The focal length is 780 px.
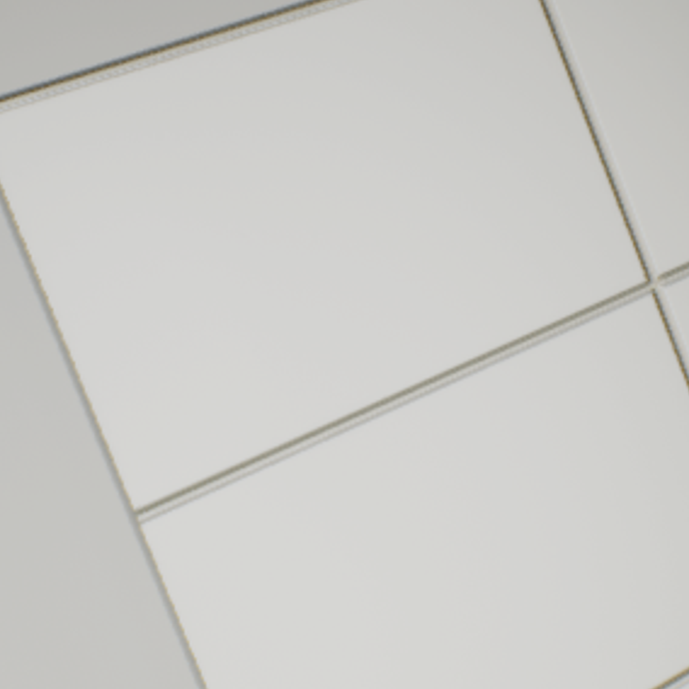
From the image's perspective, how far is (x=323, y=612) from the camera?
38.3 inches

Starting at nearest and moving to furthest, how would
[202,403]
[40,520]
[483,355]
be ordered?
[40,520]
[202,403]
[483,355]

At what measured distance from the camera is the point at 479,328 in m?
1.01

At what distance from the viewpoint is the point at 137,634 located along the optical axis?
2.94 feet

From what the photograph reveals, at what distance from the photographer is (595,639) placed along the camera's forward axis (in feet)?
3.45

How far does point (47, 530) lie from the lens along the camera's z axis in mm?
871

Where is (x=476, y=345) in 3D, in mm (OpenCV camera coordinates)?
(171, -3, 1005)

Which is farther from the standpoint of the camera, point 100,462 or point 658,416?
point 658,416

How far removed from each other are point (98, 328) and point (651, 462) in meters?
0.74

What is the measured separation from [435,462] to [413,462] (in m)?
0.03

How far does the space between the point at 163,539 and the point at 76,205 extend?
0.40 metres

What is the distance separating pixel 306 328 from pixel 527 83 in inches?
17.4

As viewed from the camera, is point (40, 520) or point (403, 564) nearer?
point (40, 520)

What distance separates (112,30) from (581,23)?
616 mm

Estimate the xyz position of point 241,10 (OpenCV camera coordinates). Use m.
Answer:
(-0.13, -0.41, 0.93)

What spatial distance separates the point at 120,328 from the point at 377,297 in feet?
1.03

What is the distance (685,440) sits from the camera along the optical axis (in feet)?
3.52

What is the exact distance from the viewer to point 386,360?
3.22ft

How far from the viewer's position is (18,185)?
88 cm

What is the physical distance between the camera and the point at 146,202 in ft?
2.99

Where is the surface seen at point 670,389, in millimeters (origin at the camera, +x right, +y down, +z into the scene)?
(446, 57, 1067)

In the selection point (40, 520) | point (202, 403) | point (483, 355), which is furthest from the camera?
point (483, 355)
